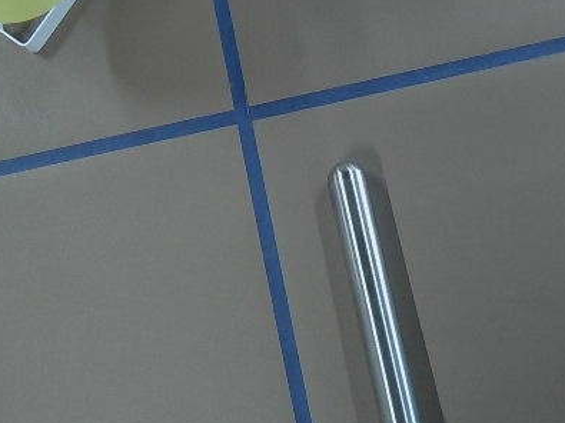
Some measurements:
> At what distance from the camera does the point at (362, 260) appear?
400 millimetres.
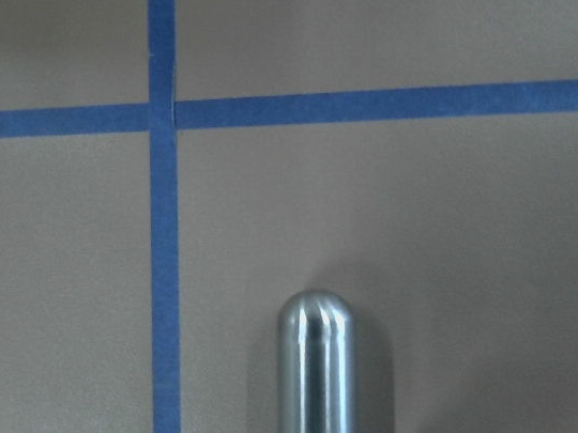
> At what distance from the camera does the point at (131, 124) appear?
174 millimetres.
